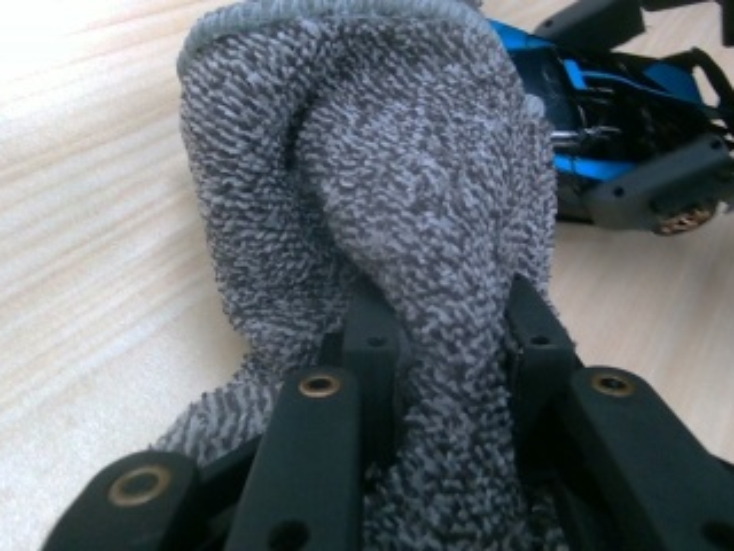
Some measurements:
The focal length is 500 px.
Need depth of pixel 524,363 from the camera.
7.3 centimeters

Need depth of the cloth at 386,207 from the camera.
8.3 centimeters

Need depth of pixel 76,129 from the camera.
14.6 centimeters

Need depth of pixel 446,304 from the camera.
7.7 centimeters

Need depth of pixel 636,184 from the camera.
14.1 centimeters

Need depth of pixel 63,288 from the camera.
12.5 centimeters

